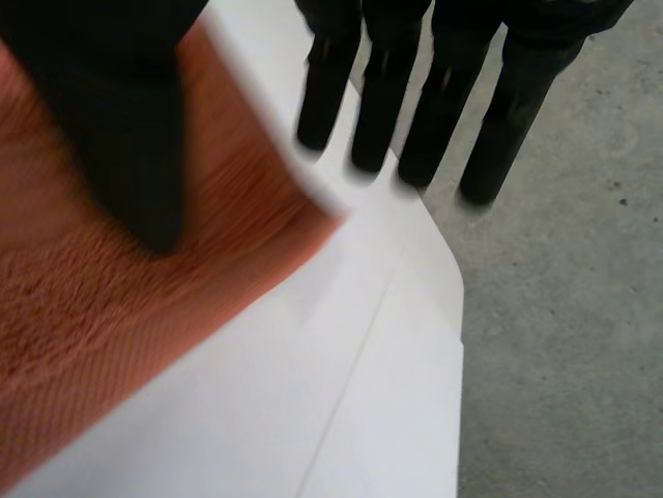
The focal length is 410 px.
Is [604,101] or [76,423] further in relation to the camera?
[604,101]

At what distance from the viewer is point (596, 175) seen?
1.585 feet

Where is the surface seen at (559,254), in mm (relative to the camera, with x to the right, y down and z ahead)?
(305, 12, 533)

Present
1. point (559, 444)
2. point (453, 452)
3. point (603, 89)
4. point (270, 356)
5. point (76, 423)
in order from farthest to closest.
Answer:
point (559, 444), point (603, 89), point (453, 452), point (270, 356), point (76, 423)

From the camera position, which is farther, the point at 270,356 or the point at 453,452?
the point at 453,452

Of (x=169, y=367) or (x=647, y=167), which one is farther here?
(x=647, y=167)

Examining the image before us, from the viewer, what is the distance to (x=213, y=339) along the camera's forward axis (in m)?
0.17

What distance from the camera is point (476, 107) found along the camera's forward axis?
498 millimetres

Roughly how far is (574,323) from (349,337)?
0.45 meters

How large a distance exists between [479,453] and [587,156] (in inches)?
20.51

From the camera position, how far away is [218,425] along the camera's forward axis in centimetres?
15.1

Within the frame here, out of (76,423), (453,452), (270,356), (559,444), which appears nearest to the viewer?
(76,423)

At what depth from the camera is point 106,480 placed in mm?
115

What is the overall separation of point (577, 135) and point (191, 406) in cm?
50.9

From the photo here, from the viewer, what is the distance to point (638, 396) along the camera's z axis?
55.4cm

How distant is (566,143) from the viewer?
48.2 cm

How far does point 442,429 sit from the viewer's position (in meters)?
0.30

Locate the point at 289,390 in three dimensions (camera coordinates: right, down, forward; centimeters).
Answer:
(-1.8, 6.7, 18.9)

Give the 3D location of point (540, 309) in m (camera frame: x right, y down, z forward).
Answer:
(0.298, 0.090, 0.569)

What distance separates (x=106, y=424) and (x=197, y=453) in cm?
3.3

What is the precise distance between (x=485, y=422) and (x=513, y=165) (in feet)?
1.41

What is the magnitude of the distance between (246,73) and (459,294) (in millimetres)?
365

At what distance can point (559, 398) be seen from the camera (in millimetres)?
603
